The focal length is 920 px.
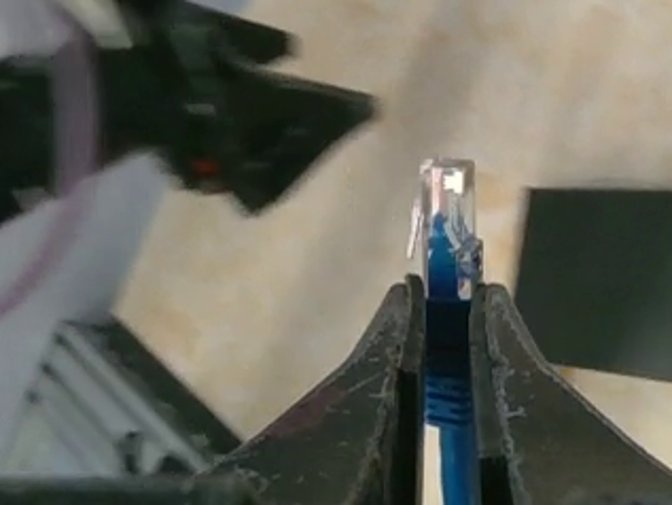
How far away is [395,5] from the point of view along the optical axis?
2.144 ft

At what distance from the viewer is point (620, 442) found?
83 mm

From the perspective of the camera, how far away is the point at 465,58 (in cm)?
59.8

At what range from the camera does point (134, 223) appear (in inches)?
33.61

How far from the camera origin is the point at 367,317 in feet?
2.04

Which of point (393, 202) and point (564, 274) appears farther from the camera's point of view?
point (393, 202)

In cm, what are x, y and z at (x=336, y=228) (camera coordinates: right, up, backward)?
(0.2, 1.8, -65.8)

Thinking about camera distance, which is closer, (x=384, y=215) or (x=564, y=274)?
(x=564, y=274)

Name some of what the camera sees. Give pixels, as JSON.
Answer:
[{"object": "plug", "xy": [441, 213]}]

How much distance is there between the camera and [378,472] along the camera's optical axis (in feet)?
0.26

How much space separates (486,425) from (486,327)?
3.0 cm

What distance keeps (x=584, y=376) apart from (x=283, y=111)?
0.23 meters

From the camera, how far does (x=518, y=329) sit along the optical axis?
11.9 centimetres

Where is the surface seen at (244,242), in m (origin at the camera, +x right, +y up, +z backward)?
(-0.067, 0.009, -0.724)

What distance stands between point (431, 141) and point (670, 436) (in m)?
0.25

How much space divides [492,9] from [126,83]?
28.7cm

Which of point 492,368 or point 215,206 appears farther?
point 215,206

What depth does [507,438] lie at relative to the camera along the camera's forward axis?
8.5 centimetres
